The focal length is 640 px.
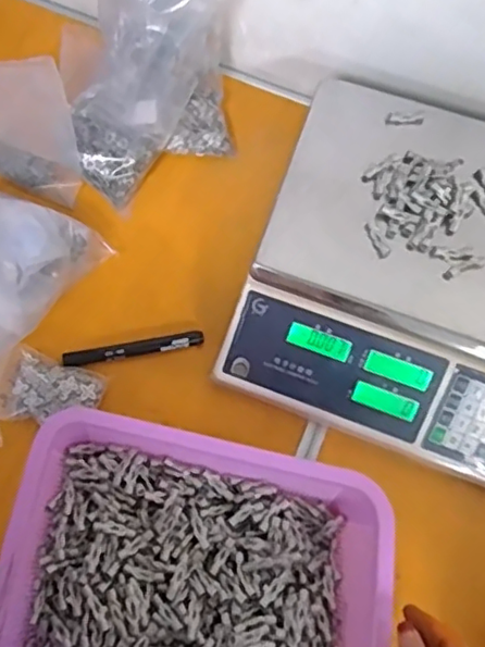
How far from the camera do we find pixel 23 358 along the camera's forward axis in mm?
616

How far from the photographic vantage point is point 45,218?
623 mm

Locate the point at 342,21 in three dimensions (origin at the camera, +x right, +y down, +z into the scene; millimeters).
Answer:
(97, -298, 614)

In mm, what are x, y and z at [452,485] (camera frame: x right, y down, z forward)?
(196, 150, 659)

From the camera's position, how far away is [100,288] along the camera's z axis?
66.7 cm

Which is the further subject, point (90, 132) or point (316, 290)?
point (90, 132)

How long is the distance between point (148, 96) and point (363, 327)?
33.3 cm

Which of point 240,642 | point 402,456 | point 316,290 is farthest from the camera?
point 402,456

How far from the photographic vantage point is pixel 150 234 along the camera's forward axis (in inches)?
26.61

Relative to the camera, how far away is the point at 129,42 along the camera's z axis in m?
0.616

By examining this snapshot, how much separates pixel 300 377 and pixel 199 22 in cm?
37.2

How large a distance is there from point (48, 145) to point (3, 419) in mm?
289

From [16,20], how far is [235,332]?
0.463 m

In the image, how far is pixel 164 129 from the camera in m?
0.659

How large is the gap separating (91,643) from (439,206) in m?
0.467

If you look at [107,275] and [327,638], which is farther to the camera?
[107,275]

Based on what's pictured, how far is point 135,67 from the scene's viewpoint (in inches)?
24.92

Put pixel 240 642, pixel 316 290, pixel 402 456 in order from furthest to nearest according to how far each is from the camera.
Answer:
1. pixel 402 456
2. pixel 316 290
3. pixel 240 642

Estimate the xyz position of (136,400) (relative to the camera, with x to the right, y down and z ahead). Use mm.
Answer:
(-108, 75, 638)

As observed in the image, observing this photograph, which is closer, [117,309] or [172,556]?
[172,556]

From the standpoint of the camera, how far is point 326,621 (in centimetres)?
56.8

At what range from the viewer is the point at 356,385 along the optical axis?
613mm

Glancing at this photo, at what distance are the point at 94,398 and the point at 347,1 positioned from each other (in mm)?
450
